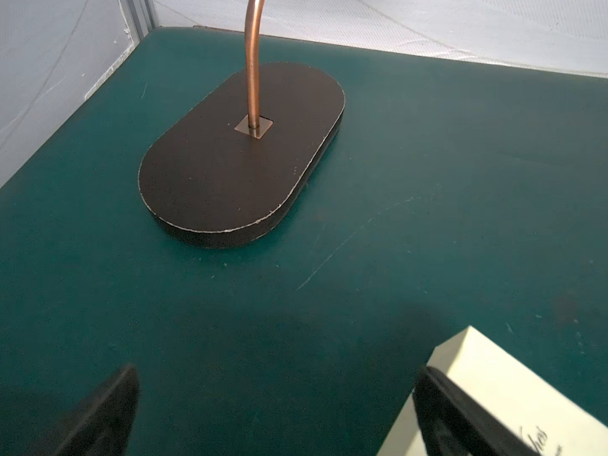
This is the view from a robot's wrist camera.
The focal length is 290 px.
Moving straight along its axis, the tool tip reaches the level of the cream box at <513, 394> after 1.2cm.
The lateral move that lines the hand up with the cream box at <513, 394> is 9.7cm right.
In the tool frame, the up-or-down offset from the tool line to the cream box at <513, 394> is 2.4cm down.
